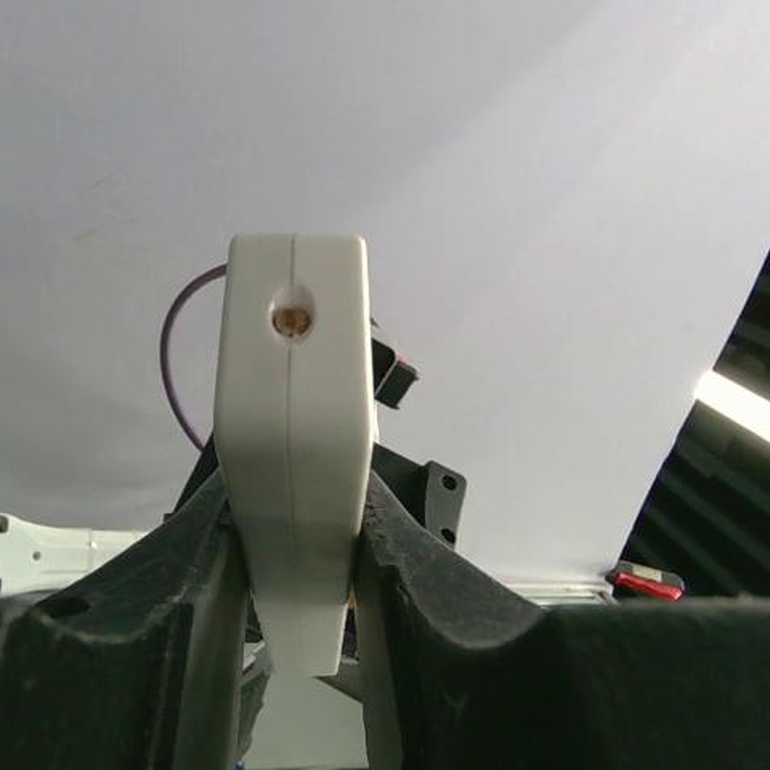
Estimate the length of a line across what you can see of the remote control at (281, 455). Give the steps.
Real span ≈ 1.9 cm
Edges: (217, 455), (371, 455)
Apparent span = 371 − 217 = 154 px
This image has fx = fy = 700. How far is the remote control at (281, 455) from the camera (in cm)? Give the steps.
Distance = focal length × real span ÷ apparent span = 700 × 1.9 ÷ 154 = 8.6 cm
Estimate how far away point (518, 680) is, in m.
0.043
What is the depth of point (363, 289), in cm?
9.3
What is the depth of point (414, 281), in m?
0.770
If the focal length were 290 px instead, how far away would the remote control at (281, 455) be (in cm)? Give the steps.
Distance = focal length × real span ÷ apparent span = 290 × 1.9 ÷ 154 = 3.6 cm
